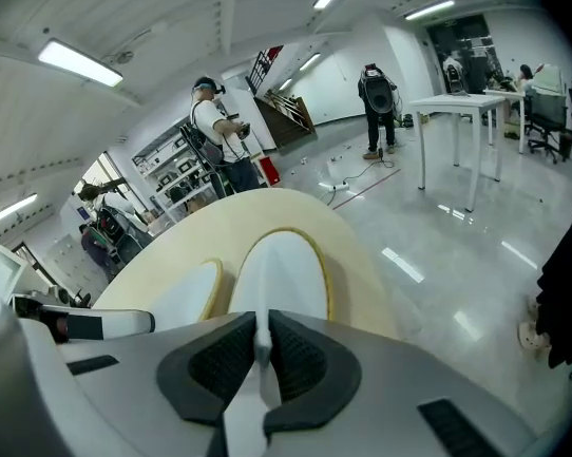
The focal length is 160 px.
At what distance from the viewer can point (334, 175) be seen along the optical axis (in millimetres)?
2251

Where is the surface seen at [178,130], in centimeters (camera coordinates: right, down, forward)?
(-191.6, -185.7, 228.9)

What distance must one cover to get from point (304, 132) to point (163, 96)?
15.060ft

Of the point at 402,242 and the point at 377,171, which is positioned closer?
the point at 402,242

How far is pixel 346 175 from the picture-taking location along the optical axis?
209.2 centimetres

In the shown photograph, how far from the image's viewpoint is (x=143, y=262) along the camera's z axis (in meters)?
0.503

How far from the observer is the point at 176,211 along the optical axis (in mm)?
3135

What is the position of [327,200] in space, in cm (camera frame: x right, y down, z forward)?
(48.1, -32.6, 182.5)

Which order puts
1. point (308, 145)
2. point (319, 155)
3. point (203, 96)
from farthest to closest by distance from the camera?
point (308, 145) > point (319, 155) > point (203, 96)

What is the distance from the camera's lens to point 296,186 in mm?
2544

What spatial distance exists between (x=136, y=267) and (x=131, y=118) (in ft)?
12.138

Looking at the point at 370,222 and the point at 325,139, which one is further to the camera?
the point at 325,139

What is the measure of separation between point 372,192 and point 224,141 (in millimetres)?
1486

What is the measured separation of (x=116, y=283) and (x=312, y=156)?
3.720 metres

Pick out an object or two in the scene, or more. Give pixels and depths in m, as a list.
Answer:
- person [215, 134]: 1.055 m

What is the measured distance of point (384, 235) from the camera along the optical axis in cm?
115.0

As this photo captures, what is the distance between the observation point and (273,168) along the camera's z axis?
291.7 centimetres

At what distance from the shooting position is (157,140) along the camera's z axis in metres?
2.113
